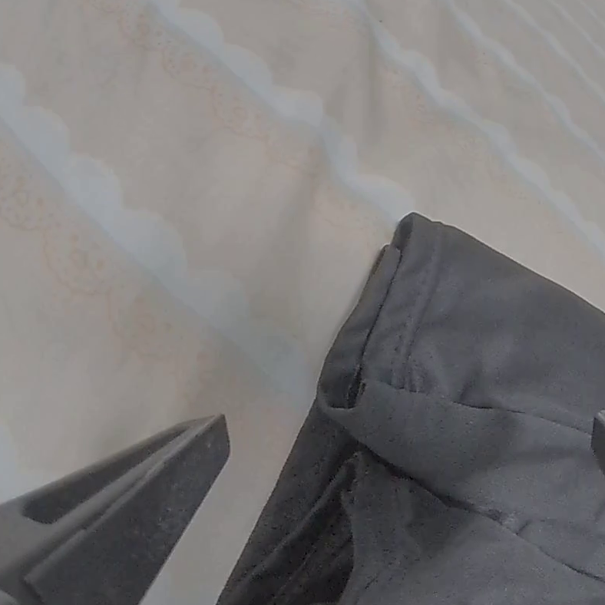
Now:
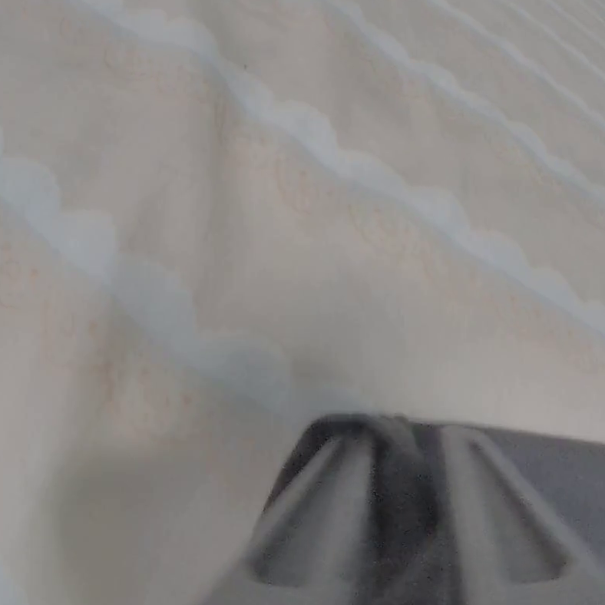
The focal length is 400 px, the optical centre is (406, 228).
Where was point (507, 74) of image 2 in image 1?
[548, 60]
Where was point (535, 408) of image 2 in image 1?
[550, 274]
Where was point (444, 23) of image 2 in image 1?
[507, 13]
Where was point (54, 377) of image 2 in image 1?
[272, 182]
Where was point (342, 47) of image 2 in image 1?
[440, 19]
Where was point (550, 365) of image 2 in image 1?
[561, 251]
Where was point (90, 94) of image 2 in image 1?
[281, 16]
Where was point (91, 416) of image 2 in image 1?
[296, 209]
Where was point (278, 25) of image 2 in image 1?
out of view
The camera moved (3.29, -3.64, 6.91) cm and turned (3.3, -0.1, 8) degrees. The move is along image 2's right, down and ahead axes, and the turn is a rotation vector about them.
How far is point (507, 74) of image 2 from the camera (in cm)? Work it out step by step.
Same point in image 1: (548, 60)
Lens distortion: too large to triangulate
Depth by eye ~ 22.2 cm
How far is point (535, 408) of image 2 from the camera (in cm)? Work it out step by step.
Same point in image 1: (550, 274)
Lens distortion: too large to triangulate
Depth by eye ~ 12.4 cm
